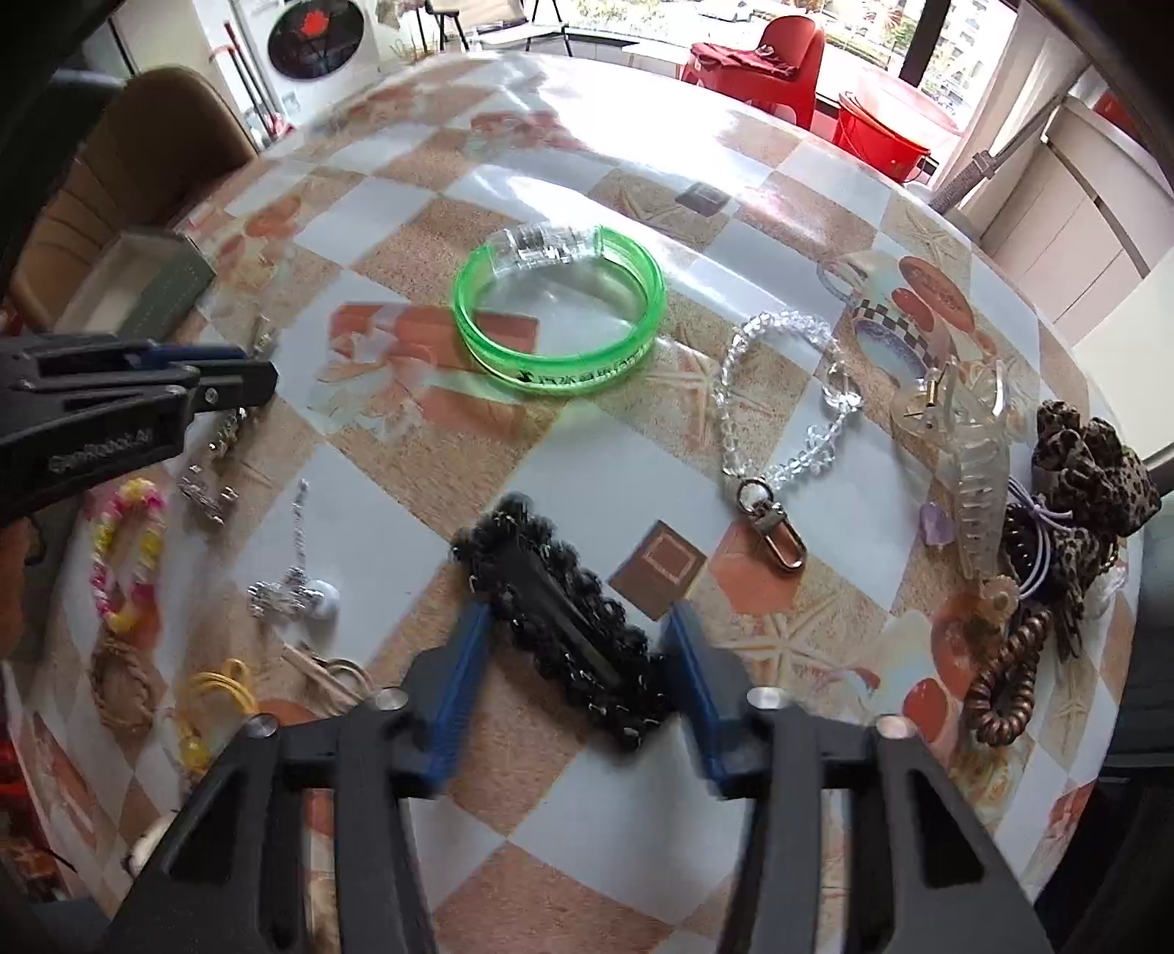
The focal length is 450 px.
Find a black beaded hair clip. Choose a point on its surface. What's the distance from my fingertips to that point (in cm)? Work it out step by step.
Where the fingertips would meet: pixel (578, 626), depth ≈ 12.9 cm
Black beaded hair clip: pixel (560, 617), depth ≈ 12.0 cm
Ahead = object depth - fingertip depth = 12.0 - 12.9 = -0.9 cm
Right of the fingertips ≈ -0.5 cm
Down from the fingertips ≈ -0.5 cm
Distance = sqrt(ahead^2 + right^2 + down^2) = sqrt((-0.9)^2 + (-0.5)^2 + (-0.5)^2) = 1.1 cm
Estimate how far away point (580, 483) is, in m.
0.139
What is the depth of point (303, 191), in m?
0.201
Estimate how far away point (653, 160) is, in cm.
18.8
